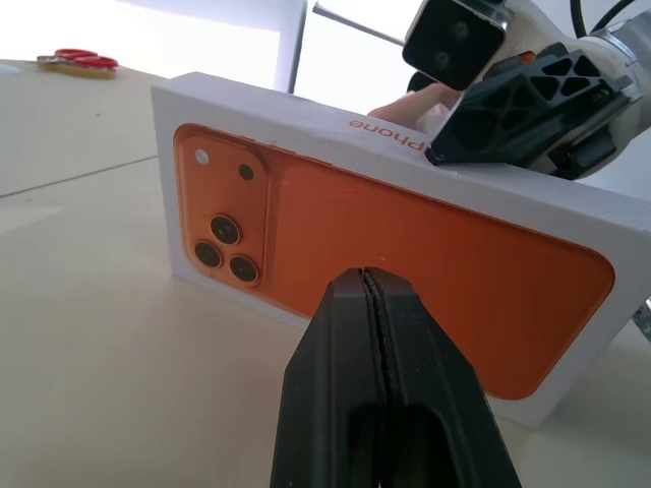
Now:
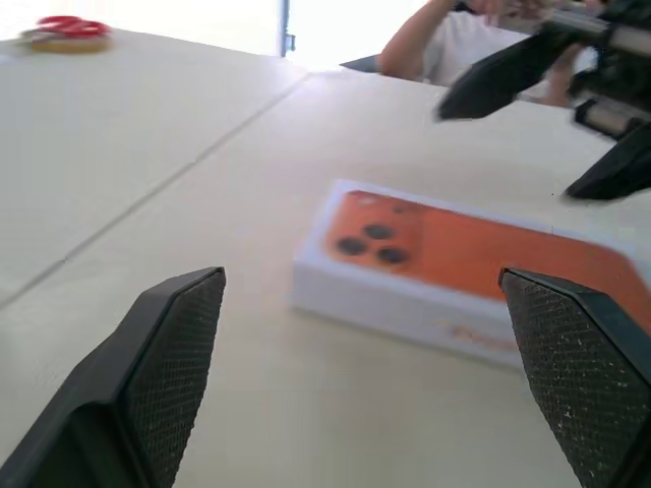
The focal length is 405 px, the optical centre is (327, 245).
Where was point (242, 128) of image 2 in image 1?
hidden
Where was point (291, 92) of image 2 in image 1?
hidden
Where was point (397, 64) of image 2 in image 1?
hidden
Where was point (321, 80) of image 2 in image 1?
hidden
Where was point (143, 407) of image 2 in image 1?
on the gripper
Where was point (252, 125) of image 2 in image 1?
hidden
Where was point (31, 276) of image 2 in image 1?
out of view
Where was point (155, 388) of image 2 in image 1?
on the gripper
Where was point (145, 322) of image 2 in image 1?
on the gripper
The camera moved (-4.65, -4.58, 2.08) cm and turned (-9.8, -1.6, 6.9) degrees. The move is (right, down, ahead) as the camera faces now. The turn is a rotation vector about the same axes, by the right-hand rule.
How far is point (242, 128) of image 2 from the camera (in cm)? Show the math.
In image 1: hidden, so can't triangulate
Estimated depth: about 40.0 cm
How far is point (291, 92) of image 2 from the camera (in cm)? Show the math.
In image 1: hidden, so can't triangulate
Estimated depth: about 52.4 cm
